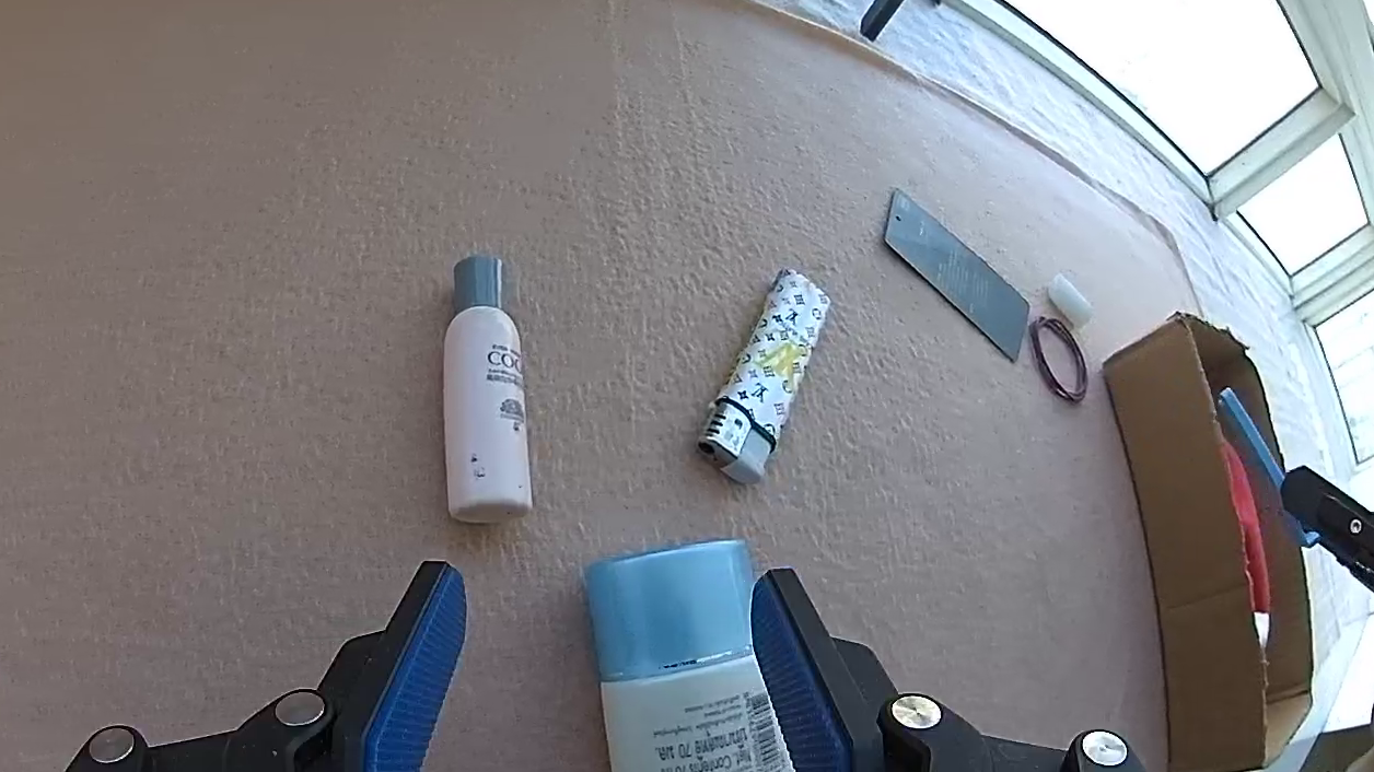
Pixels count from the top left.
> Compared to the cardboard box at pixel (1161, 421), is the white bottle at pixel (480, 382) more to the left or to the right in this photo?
left
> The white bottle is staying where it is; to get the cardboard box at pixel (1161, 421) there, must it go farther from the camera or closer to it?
closer
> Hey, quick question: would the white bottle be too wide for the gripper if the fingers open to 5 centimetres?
no
